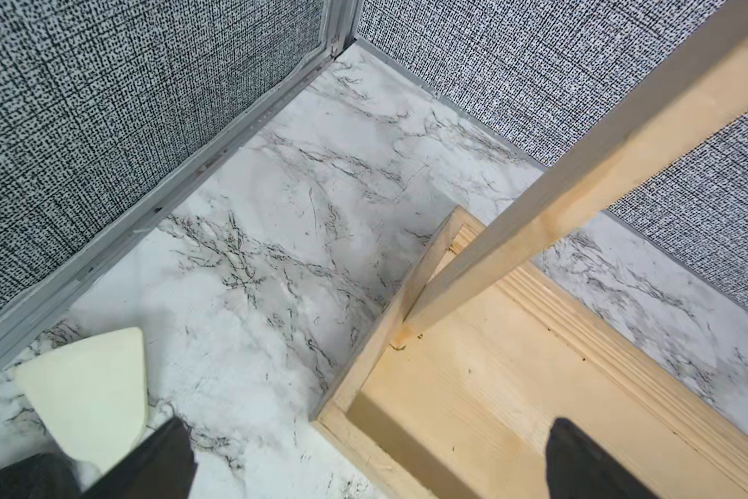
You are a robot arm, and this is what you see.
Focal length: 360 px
1. How much farther forward along the gripper's pointing direction is the wooden-handled spatula at pixel (88, 387) than the fingertips, in millimeters?
113 millimeters
2. Find the left/right offset of the wooden-handled spatula at pixel (88, 387) relative to the tips of the gripper. [millimeters]
Left by 186 millimeters
